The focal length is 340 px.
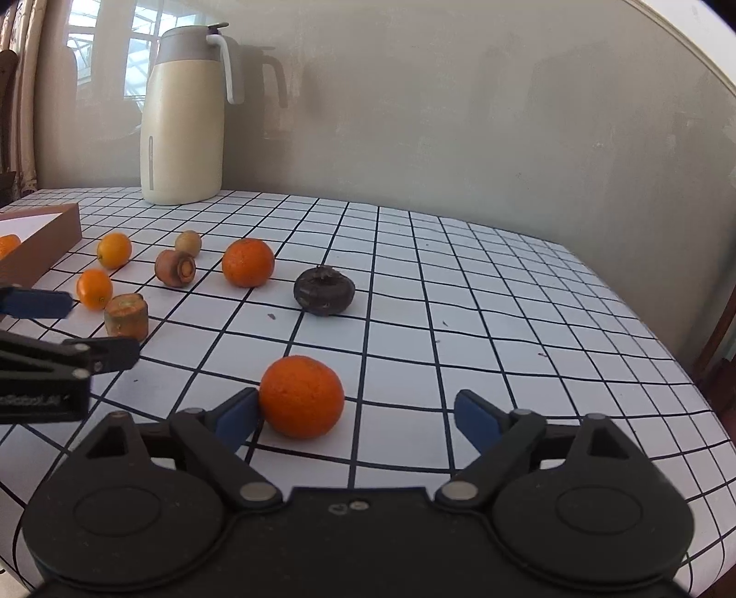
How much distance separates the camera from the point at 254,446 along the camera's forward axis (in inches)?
5.83

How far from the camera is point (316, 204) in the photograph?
19.37 inches

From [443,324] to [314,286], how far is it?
0.10 metres

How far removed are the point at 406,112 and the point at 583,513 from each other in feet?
1.82

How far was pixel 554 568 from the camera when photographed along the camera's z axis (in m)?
0.03

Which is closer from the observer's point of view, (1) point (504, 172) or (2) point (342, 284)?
(2) point (342, 284)

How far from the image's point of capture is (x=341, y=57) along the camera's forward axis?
433 mm

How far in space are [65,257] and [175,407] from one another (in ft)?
0.91

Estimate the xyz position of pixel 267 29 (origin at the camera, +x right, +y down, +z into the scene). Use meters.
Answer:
(-0.150, -0.465, 0.407)

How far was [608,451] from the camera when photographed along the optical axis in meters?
0.07

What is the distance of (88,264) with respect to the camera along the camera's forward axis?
26.9 cm

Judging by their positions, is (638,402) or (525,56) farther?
(525,56)

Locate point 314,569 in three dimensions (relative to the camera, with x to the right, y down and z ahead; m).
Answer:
(-0.006, 0.037, 0.039)

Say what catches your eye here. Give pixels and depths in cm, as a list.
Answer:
- orange (301, 397): 12.6 cm
- table (506, 322): 27.5 cm

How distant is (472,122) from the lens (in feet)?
1.54

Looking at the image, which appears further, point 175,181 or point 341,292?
point 175,181

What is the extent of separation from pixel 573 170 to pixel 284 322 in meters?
0.56

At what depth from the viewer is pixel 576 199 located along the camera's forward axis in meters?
0.51
